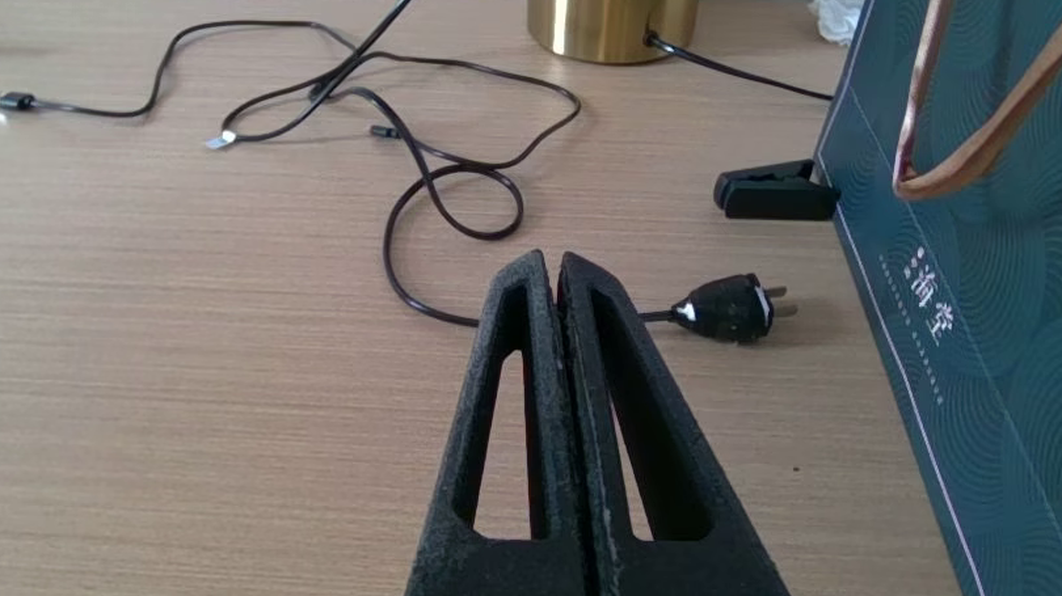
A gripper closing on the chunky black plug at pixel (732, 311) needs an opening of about 3.1 cm.
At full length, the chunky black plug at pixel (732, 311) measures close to 4.7 cm.
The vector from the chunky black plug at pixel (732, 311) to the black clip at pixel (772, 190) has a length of 10.4 cm.
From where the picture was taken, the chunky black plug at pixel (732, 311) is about 38.9 cm away.
